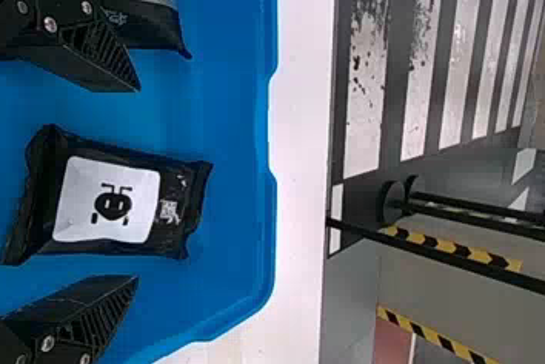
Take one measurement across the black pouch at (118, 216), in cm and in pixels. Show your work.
Real size ≈ 12.3 cm
Endpoints: (24, 194), (189, 234)
Size in the image = √((189 − 24)² + (234 − 194)²) = 170 px
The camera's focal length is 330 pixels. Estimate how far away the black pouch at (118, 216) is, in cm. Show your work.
Distance = focal length × real size ÷ size in the image = 330 × 12.3 ÷ 170 = 23.9 cm
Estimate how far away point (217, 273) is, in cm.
31.2
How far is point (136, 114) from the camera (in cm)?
26.2
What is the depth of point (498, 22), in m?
3.34
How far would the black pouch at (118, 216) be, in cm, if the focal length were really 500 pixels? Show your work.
Distance = focal length × real size ÷ size in the image = 500 × 12.3 ÷ 170 = 36.2 cm
